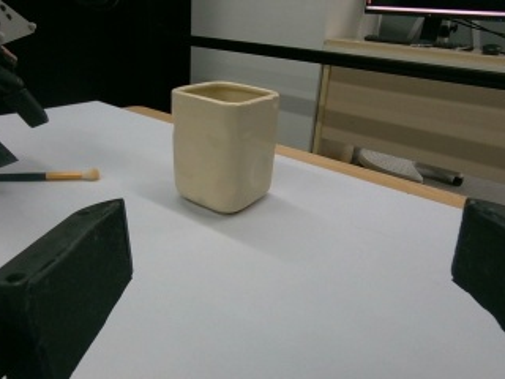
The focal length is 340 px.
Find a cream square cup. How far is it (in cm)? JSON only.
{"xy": [223, 111], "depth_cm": 27.7}
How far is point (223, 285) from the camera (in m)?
0.24
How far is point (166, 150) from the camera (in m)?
0.47
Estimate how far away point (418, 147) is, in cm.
138.1
